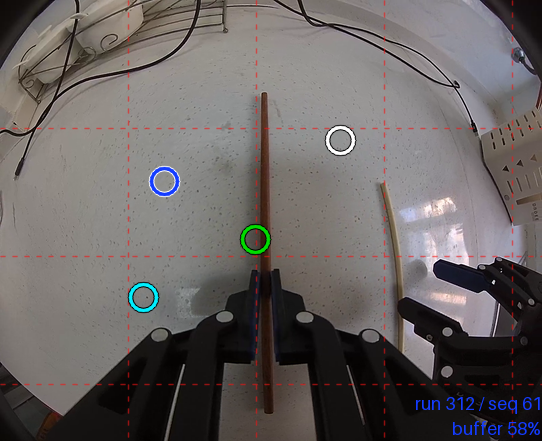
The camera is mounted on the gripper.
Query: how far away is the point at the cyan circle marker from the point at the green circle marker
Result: 8.9 centimeters
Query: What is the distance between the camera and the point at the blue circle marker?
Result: 13.0 centimeters
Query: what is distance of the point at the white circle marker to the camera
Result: 15.0 centimeters
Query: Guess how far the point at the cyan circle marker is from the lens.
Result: 11.9 centimeters
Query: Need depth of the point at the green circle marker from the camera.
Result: 13.3 centimeters
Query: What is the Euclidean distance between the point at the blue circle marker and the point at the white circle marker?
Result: 13.7 centimeters
